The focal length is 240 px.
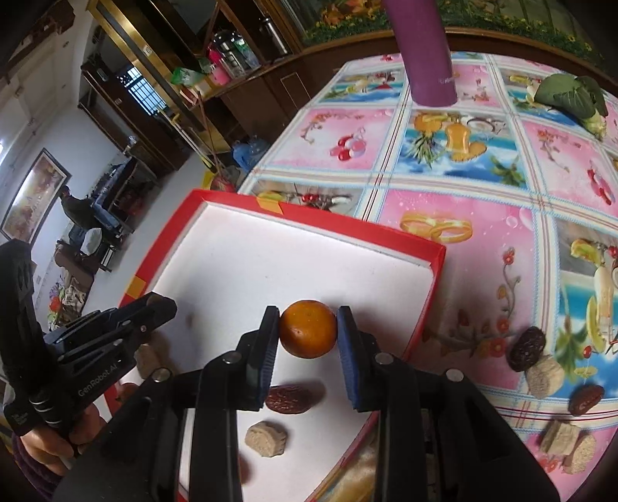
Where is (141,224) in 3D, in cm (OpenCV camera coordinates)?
(-222.9, -40.8, 265.1)

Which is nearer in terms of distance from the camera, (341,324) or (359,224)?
(341,324)

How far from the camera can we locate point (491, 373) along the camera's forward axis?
0.289ft

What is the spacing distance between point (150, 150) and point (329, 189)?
149.59 inches

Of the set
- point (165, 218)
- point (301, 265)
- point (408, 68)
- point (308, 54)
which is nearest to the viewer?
point (301, 265)

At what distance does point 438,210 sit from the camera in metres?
0.153

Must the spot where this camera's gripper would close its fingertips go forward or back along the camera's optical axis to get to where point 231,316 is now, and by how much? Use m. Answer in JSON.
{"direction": "forward", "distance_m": 0.042}

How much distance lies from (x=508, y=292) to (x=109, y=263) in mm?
4011

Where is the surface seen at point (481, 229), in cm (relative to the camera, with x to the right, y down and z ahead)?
(12.0, -1.7, 13.1)

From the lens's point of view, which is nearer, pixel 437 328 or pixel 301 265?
pixel 437 328

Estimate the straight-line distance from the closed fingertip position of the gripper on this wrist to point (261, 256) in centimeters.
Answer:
7.9

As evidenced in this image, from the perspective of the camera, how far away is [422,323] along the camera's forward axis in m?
0.098

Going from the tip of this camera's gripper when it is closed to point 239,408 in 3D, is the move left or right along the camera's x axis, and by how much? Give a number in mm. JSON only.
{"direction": "left", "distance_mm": 24}

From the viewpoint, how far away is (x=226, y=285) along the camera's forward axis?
18.9 cm

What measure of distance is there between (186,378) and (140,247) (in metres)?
2.901

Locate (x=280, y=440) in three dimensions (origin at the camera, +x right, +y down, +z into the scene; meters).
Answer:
(-0.015, 0.106, 0.105)

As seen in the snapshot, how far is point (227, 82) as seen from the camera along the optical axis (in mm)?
1226

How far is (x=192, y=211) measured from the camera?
25.4 cm

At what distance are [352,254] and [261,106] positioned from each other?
140.9cm

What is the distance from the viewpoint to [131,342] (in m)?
0.111

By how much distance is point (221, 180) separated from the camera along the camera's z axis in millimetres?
1844

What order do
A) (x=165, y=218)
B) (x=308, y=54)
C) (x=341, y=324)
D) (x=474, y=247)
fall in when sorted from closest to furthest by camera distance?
(x=341, y=324) → (x=474, y=247) → (x=308, y=54) → (x=165, y=218)

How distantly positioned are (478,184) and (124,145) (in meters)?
5.084

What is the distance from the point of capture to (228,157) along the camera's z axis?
6.298 feet

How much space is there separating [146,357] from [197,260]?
10.9 cm

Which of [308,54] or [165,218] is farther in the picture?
[165,218]

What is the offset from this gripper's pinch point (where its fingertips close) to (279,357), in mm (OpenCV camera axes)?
(-18, 29, 12)
